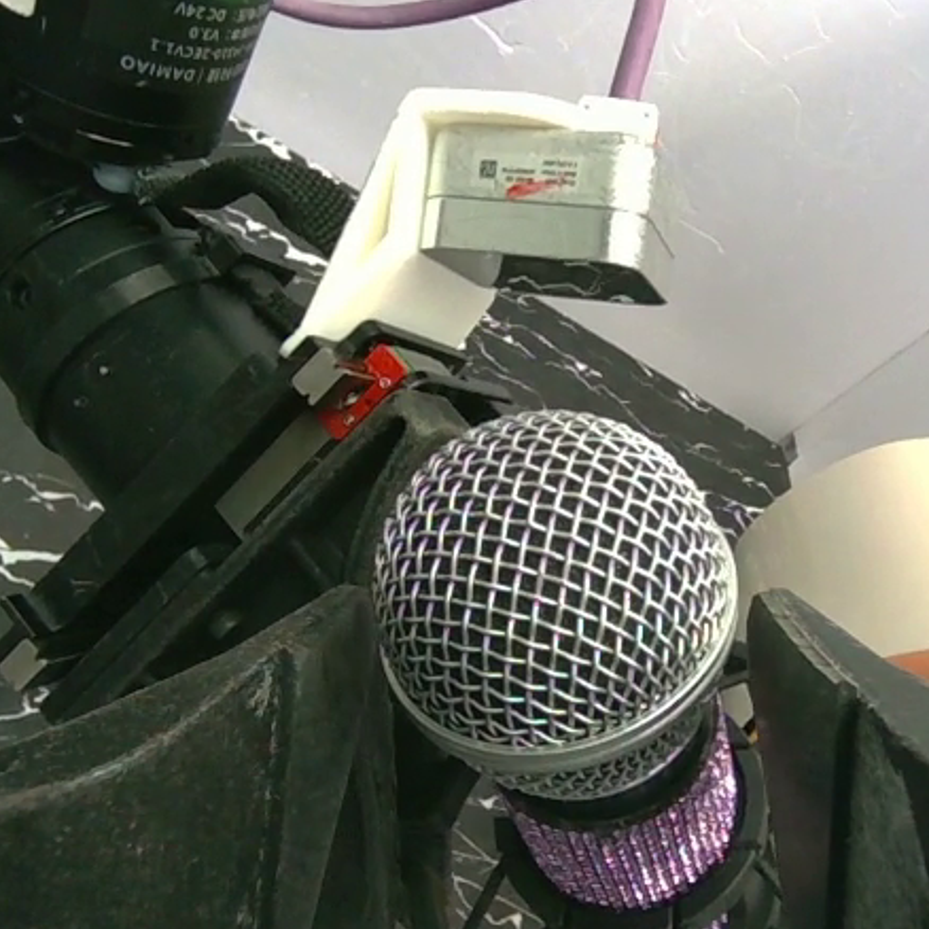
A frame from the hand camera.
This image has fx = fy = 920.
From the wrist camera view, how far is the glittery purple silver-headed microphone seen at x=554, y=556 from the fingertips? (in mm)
43 millimeters.
